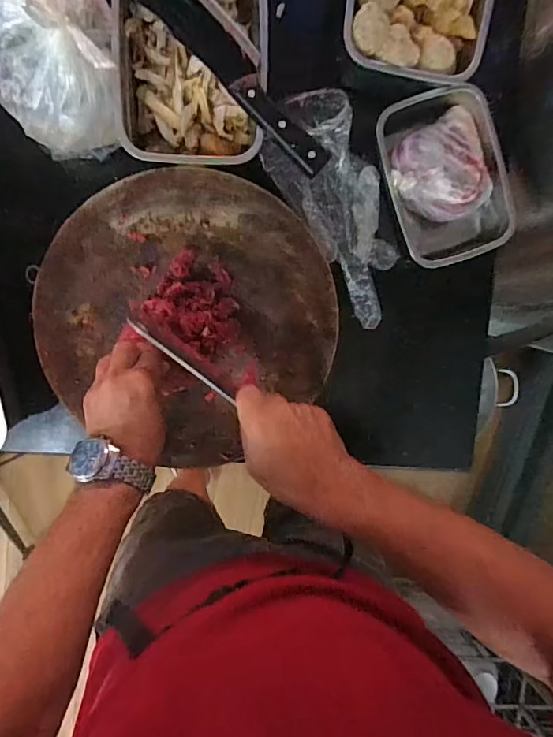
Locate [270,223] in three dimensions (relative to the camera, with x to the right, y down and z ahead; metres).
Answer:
(-0.008, -0.163, 0.555)

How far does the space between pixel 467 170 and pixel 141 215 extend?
36.0 centimetres

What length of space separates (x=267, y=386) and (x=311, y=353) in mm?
65

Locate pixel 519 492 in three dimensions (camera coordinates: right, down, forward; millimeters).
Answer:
(652, 336, 1333)

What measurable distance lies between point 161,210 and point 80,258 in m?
0.104

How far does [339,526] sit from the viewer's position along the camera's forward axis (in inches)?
15.67

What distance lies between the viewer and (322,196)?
58.6 centimetres

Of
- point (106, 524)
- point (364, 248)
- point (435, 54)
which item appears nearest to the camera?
point (106, 524)

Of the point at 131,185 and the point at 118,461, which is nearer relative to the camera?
the point at 118,461

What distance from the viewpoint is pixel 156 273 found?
1.801 feet

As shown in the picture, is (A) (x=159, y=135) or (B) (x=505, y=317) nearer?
(A) (x=159, y=135)

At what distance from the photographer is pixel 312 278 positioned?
56.7cm

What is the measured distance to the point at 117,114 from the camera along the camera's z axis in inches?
19.18

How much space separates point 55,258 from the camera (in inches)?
20.75

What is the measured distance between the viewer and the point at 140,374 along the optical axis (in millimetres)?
437

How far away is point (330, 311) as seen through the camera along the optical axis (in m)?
0.574

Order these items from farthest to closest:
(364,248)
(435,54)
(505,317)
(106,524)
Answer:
(505,317) > (364,248) > (435,54) > (106,524)

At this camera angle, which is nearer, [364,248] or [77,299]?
[77,299]

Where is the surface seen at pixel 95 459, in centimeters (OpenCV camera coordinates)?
(-15.8, 8.0, 42.2)

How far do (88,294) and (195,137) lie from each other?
8.24 inches

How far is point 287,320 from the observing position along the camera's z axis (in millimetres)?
575

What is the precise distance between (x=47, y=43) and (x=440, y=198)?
0.417 m

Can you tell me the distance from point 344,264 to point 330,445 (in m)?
0.266
